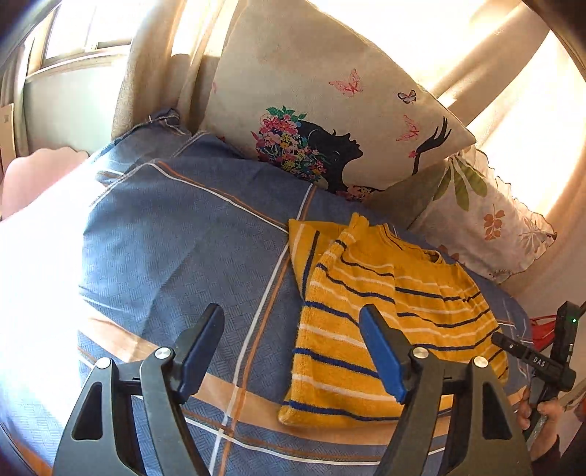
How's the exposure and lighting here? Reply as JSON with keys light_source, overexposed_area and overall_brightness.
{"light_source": "daylight from the window", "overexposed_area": "left side", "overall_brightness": "bright"}
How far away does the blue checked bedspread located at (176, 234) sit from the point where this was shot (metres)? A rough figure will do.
0.21
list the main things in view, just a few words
striped yellow garment, blue bedcover, cushions, curtains, window, gripper fingers, hand with black device
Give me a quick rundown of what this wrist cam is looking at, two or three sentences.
A yellow garment with dark stripes is laid out on a bed with a blue, striped cover. Patterned cushions lean at the head of the bed, with pale curtains behind and a window at the top left. Black gripper fingers show along the bottom, and a hand holding another black device is at the right edge.
